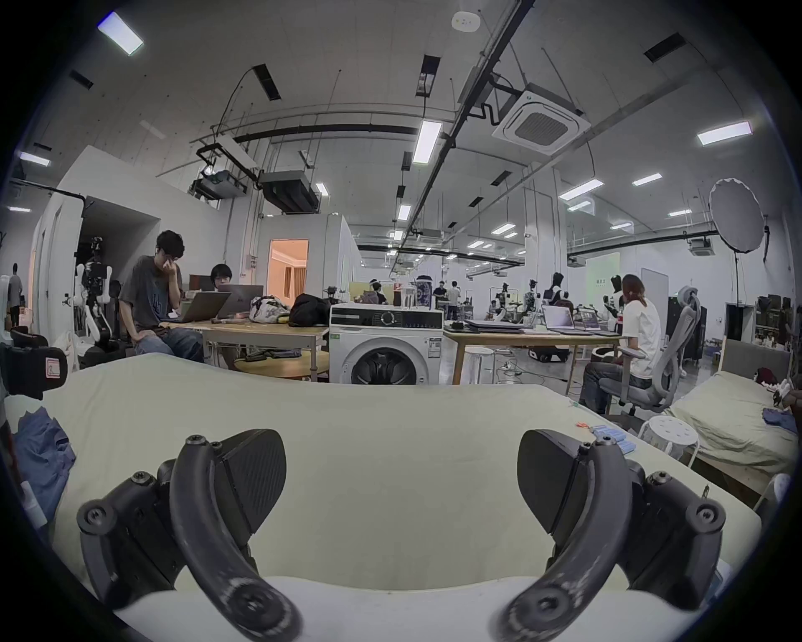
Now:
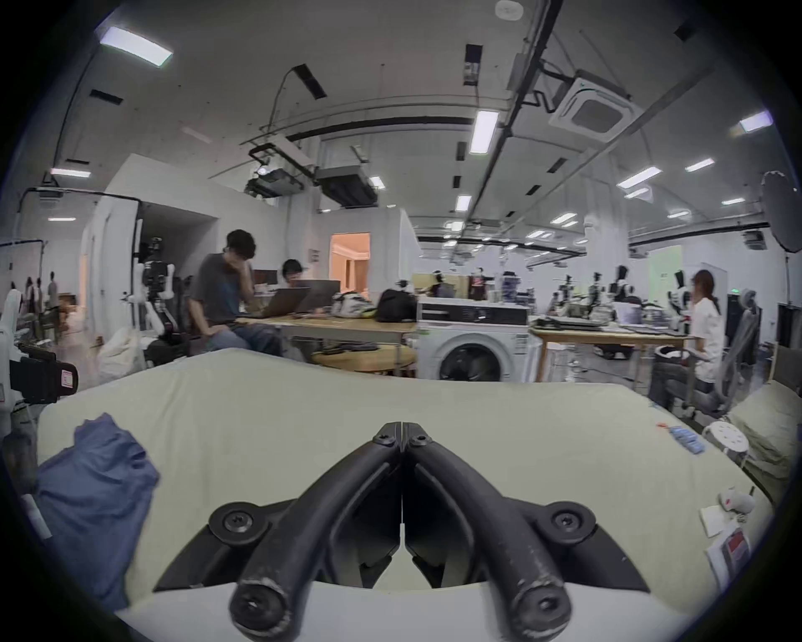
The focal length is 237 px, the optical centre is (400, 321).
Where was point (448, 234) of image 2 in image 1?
[391, 243]
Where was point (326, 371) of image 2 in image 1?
[238, 376]
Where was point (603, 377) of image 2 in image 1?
[537, 379]
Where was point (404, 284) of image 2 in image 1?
[332, 290]
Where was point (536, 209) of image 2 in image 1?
[477, 220]
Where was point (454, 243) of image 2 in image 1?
[395, 253]
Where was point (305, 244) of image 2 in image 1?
[244, 249]
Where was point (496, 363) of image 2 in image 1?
[412, 367]
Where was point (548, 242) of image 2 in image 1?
[488, 252]
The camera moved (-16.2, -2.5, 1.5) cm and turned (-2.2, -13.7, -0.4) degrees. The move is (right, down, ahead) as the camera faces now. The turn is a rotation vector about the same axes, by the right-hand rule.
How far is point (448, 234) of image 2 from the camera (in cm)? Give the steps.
In image 1: (391, 243)
Lens distortion: small
With the camera's turn undone = (391, 243) rotated by (2.2, 13.7, 0.4) degrees = (449, 231)
Shift in y = 231 − 234 = -3 px, too small to triangulate
Depth by eye ≈ 796.6 cm
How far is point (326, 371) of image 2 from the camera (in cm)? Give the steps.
In image 1: (238, 376)
Lens distortion: too large to triangulate
Depth by eye ≈ 95.7 cm
